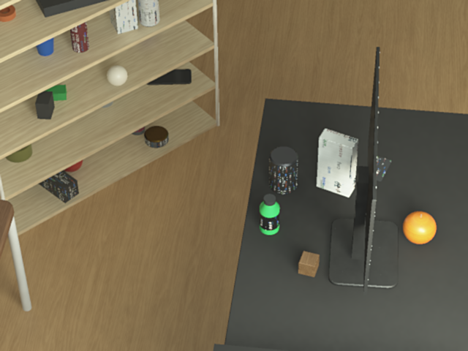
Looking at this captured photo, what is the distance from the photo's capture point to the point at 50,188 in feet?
14.094

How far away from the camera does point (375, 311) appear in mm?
3056

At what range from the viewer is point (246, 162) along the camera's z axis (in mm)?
4424

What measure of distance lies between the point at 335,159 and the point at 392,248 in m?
0.270

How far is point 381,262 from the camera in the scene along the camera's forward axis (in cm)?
315.3

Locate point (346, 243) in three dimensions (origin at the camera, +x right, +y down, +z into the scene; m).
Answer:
(0.281, 0.169, 3.198)

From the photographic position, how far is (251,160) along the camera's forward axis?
4431 mm

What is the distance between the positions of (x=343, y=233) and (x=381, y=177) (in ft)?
0.777

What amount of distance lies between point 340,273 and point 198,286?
3.236 ft

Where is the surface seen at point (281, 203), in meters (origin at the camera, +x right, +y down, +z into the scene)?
(0.124, 0.073, 3.311)

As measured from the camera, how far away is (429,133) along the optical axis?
349.1cm

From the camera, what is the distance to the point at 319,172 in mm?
3313

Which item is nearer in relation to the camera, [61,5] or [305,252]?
[305,252]

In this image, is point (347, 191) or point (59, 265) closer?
point (347, 191)

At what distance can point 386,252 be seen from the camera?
3175mm

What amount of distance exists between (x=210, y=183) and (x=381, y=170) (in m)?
1.075

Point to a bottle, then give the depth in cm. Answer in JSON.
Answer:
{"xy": [269, 215], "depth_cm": 318.4}

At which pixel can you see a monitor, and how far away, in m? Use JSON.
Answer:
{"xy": [353, 238], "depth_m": 3.108}

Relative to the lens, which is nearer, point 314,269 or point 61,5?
point 314,269
